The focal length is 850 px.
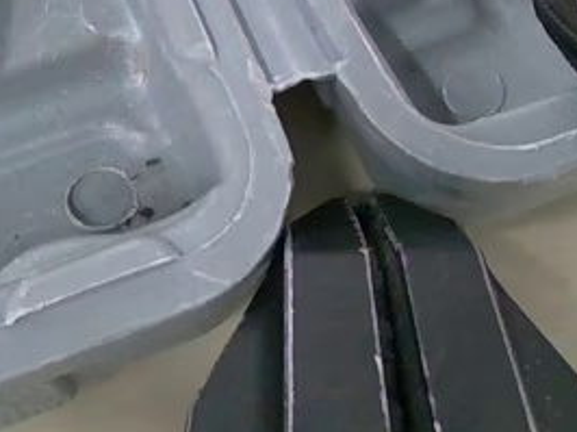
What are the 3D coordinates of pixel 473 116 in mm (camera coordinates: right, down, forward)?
(22, -12, 103)

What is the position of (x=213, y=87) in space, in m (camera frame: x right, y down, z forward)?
(-0.008, -0.013, 0.085)

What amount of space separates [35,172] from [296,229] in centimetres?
3.8

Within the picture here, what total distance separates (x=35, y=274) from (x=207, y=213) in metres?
0.02

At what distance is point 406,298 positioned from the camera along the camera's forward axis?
7.0 cm

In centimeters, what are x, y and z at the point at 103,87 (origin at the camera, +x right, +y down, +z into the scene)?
(-2.3, -1.6, 10.3)

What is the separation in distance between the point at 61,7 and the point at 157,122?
0.02m

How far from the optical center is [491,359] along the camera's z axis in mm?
66

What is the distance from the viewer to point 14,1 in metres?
0.10

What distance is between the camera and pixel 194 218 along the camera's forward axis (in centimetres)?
7.8

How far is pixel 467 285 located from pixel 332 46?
31 millimetres

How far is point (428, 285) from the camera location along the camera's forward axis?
0.07 metres

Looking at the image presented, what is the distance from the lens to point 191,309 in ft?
0.24

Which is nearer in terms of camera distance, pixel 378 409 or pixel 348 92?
pixel 378 409

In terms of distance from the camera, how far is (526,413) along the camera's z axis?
0.204 ft

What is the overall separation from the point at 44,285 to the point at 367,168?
1.39 inches

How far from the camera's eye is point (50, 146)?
102mm

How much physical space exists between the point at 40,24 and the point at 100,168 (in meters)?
0.02

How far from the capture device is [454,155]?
8.1 cm
